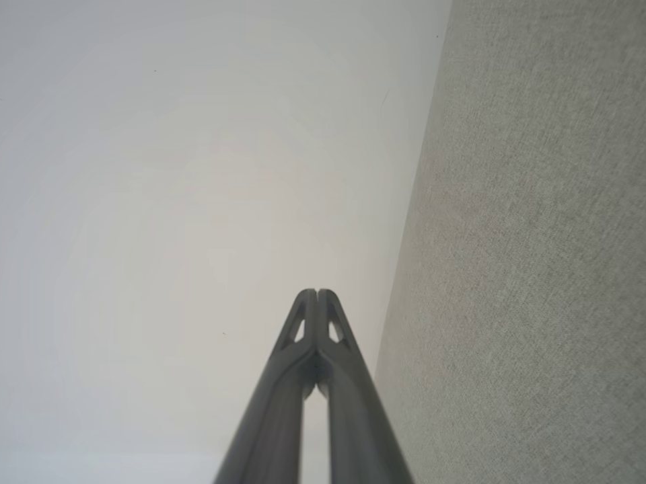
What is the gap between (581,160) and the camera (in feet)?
0.49

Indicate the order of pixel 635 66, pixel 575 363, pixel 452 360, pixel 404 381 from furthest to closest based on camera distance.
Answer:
pixel 404 381 > pixel 452 360 > pixel 575 363 > pixel 635 66

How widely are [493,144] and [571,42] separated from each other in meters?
0.07

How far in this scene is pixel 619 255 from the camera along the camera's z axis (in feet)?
0.44

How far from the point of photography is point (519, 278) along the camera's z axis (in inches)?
7.54

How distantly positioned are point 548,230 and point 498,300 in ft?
0.19

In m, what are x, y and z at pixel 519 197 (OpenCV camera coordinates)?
(0.112, -0.025, 0.192)

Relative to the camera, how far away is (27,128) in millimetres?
444

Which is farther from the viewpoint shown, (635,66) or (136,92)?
(136,92)

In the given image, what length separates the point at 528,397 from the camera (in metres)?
0.18

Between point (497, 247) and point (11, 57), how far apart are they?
2.010 feet

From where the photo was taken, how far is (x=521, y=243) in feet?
0.62

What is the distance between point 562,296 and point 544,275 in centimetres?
1.5

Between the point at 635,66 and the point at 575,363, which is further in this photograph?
the point at 575,363

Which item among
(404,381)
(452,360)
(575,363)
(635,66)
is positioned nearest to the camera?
(635,66)

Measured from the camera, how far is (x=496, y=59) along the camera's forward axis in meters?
0.22

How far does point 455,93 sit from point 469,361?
0.22 meters

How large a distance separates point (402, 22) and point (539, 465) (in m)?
0.52

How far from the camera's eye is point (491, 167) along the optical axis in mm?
220

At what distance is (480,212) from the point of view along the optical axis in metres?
0.23

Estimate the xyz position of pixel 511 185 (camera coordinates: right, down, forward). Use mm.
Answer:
(112, -33, 200)

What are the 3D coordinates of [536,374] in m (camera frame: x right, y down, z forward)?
(0.114, 0.071, 0.178)

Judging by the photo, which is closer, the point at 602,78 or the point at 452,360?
the point at 602,78
